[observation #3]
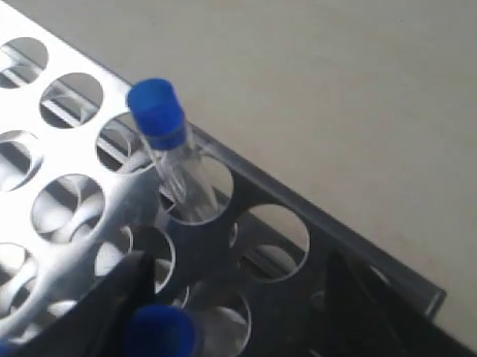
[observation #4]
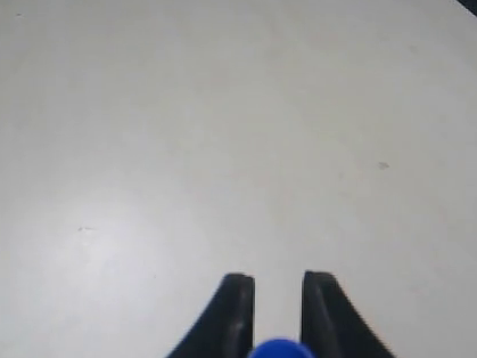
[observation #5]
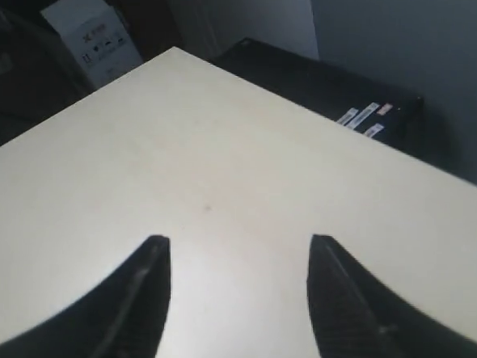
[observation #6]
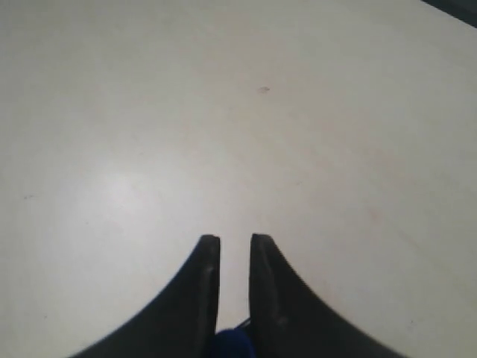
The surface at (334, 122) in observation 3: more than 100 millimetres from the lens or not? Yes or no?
Yes.
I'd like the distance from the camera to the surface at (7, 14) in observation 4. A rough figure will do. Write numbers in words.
Five hundred twenty-eight millimetres.
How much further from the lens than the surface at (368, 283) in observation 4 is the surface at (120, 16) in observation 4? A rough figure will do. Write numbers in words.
Two hundred two millimetres.
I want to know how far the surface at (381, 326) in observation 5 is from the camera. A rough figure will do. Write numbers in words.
Seventy-four millimetres.
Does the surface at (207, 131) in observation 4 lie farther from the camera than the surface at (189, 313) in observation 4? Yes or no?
Yes.
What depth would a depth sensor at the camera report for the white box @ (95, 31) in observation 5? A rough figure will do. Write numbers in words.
One thousand three hundred sixty-two millimetres.
